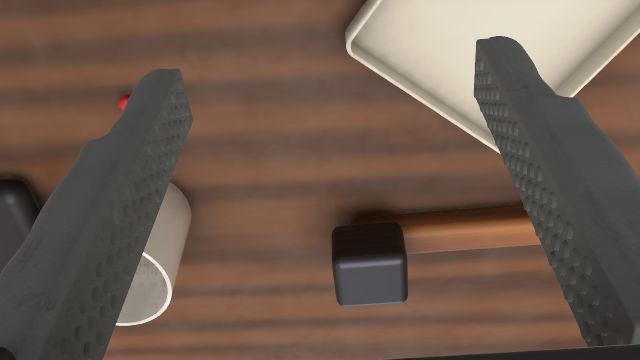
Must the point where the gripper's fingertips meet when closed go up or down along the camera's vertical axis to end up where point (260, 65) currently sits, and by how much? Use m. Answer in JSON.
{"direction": "up", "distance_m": 0.058}

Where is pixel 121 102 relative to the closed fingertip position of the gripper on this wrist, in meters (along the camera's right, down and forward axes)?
(-0.154, -0.031, 0.283)

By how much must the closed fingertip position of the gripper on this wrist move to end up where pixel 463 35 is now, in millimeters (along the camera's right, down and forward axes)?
(101, -76, 258)

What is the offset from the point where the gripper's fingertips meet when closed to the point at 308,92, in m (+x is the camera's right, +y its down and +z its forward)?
(-0.011, -0.040, 0.289)

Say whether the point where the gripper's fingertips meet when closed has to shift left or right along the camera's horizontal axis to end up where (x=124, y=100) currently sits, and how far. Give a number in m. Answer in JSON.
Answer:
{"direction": "left", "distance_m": 0.152}

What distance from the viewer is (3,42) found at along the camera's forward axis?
1.422ft

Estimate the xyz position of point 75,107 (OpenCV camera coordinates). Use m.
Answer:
(-0.193, -0.057, 0.464)

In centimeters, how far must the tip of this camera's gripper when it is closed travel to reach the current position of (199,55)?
29.5

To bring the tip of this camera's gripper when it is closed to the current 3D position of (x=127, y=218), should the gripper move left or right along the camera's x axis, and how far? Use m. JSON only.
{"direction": "left", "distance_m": 0.041}

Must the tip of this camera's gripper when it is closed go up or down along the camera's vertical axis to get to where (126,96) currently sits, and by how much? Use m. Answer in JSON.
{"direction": "up", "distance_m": 0.036}

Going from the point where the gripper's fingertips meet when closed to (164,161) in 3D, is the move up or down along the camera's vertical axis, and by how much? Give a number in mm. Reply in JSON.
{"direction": "down", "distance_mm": 23}

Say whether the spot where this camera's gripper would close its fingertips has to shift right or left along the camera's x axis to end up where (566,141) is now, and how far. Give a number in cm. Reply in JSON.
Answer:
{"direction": "right", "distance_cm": 4.4}

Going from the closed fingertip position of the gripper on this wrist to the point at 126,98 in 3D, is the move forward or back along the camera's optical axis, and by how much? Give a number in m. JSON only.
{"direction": "forward", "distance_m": 0.283}

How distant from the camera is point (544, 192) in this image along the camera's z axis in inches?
4.27

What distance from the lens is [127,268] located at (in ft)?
0.377

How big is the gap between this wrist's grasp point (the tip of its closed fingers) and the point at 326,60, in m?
0.281

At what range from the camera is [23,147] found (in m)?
0.486
